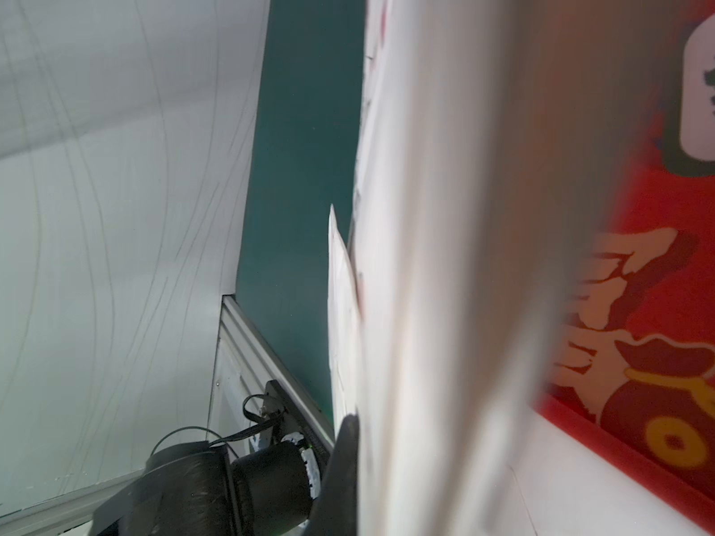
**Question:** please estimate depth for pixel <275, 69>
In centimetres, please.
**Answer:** 37.3 cm

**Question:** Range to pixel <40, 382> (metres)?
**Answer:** 0.403 m

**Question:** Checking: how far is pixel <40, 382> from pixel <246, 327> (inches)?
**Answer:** 10.8 in

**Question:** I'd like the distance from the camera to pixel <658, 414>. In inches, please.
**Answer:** 4.0 in

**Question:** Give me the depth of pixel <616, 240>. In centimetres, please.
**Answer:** 11.2 cm

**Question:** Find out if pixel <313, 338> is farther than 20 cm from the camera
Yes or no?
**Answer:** Yes

